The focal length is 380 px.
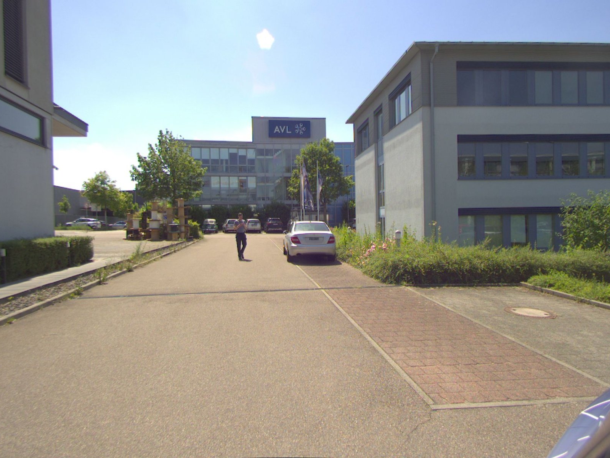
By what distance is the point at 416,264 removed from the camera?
28.8 ft

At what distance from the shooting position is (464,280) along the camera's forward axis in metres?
9.07

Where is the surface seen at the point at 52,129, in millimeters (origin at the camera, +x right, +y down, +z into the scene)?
(-9573, -3642, 13931)

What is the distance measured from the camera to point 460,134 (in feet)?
56.6

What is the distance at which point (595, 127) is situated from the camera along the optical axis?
58.3 feet

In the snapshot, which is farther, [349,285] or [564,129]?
[564,129]

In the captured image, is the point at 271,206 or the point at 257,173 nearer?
the point at 271,206

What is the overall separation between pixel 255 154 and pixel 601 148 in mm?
38439

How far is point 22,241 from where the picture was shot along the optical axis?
873cm

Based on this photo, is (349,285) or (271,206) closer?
(349,285)

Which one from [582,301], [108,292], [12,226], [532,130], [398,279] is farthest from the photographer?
[532,130]

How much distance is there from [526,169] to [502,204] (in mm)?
2019

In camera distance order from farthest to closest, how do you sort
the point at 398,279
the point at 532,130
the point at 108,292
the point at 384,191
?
the point at 384,191
the point at 532,130
the point at 398,279
the point at 108,292

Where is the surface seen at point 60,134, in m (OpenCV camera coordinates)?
(-9.84, -3.64, 14.82)

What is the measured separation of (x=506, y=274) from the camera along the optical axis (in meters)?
9.35

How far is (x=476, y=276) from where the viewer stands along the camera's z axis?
9.18 metres

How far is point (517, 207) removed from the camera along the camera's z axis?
17.5 metres

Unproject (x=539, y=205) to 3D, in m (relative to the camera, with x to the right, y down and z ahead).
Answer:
(10.57, -1.04, 17.57)

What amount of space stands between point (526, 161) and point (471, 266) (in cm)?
1134

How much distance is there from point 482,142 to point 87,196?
42.4m

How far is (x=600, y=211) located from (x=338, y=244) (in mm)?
8350

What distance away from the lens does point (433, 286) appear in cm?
850

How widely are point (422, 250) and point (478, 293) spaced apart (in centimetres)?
235
